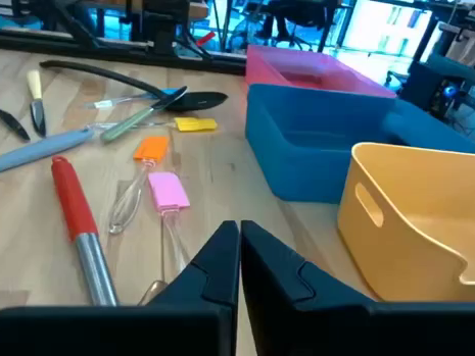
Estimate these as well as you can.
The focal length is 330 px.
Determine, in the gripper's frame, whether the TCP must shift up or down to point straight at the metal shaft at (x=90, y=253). down
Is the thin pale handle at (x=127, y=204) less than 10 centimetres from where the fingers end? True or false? false
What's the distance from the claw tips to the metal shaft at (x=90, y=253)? about 16.8 centimetres
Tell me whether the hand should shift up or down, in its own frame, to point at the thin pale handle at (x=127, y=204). down
